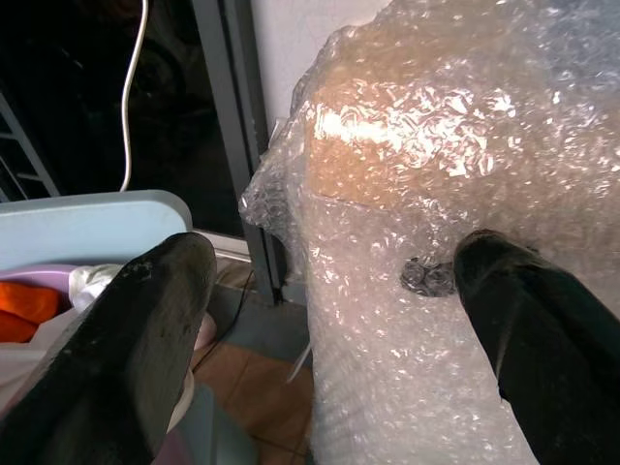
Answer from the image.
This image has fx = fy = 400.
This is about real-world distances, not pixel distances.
Euclidean distance the spot at pixel [130, 293] to the spot at pixel [560, 89]	11.5 cm
far object the spot at pixel [414, 161] vs the spot at pixel [130, 293]	the spot at pixel [414, 161]
the spot at pixel [410, 149] depth from viewpoint	12.5 cm
depth margin the spot at pixel [256, 371] over the spot at pixel [560, 89]	80.5 cm
